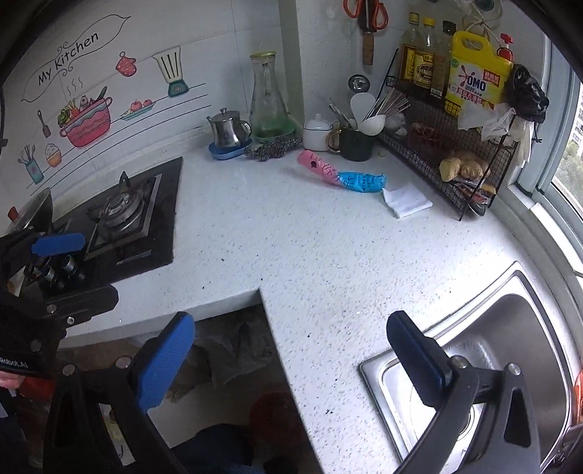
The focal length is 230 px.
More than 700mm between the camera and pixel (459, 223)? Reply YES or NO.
NO
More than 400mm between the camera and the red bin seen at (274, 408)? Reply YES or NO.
YES
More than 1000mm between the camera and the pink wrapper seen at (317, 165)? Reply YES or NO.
NO
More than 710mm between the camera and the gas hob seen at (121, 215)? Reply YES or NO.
NO
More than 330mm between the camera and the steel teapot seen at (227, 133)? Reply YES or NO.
YES
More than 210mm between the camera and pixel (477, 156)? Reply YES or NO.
YES
